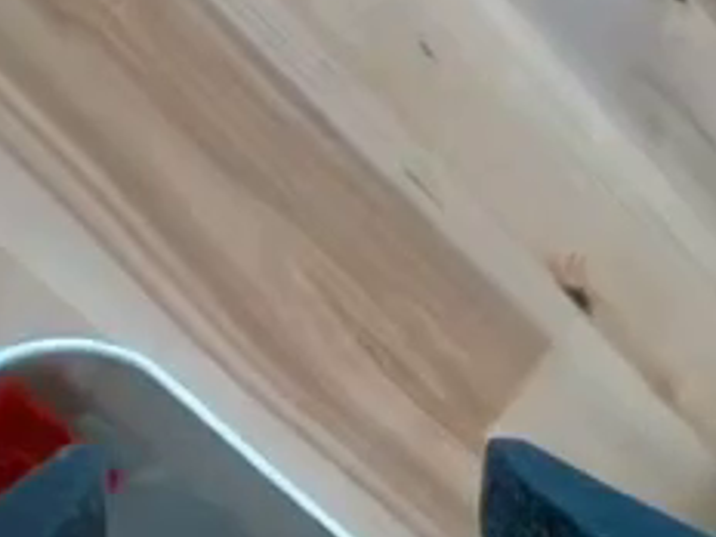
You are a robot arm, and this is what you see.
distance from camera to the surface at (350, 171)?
approximately 25.8 centimeters

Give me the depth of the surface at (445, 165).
approximately 27.0 centimeters

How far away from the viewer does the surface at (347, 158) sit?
approximately 25.8 centimeters

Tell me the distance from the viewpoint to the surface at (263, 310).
approximately 24.9 centimeters

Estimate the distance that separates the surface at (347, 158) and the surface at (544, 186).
approximately 5.8 centimeters

